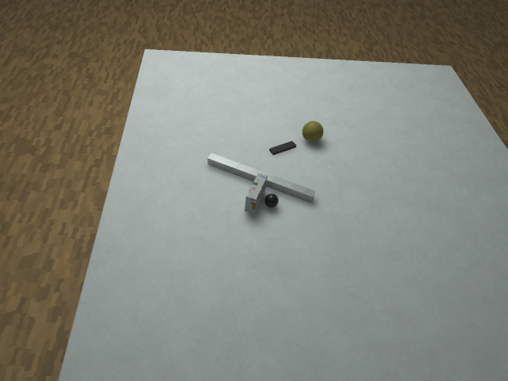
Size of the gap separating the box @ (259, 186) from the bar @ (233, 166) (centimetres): 1.4
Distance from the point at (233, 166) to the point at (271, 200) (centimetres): 14.1
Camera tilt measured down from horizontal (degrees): 47
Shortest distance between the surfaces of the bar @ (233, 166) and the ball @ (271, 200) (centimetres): 3.5
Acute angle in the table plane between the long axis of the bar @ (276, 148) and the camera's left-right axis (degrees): 30
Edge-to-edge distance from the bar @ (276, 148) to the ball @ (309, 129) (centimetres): 3.1
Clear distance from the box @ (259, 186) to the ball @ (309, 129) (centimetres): 20.9
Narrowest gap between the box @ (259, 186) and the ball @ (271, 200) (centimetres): 1.0
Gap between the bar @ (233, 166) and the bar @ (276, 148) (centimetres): 9.0
